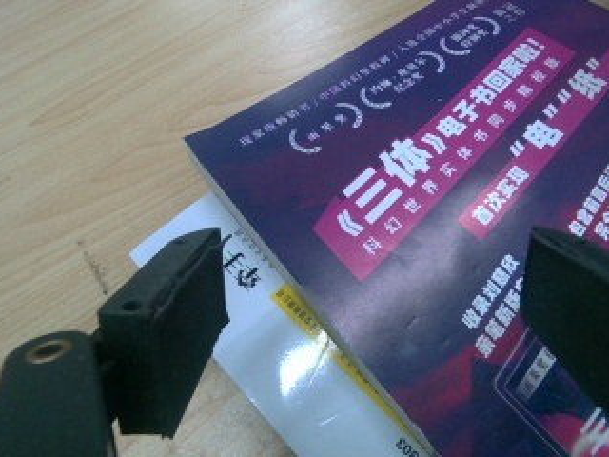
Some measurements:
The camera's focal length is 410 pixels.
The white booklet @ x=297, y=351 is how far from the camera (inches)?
Around 4.9 inches.
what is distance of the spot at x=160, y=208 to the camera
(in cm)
17.8 centimeters from the camera.
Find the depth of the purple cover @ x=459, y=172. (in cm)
Close to 13.2 centimeters.
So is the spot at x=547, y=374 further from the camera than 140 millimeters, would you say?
no
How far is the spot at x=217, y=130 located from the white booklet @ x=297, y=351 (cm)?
I get 8.1 centimeters.
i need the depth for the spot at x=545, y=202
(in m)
I'd say 0.123 meters.
